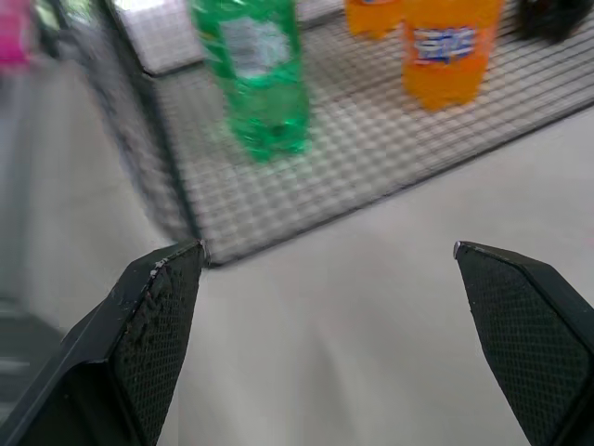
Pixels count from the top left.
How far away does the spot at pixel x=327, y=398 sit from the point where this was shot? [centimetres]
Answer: 16.7 cm
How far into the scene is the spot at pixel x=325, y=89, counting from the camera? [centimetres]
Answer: 32.9 cm
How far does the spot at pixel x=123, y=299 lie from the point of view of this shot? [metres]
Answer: 0.065 m
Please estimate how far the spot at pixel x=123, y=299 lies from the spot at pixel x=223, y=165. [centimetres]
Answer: 22.8 cm
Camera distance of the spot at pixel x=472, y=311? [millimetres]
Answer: 94 mm
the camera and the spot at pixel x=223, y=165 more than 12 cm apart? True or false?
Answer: true
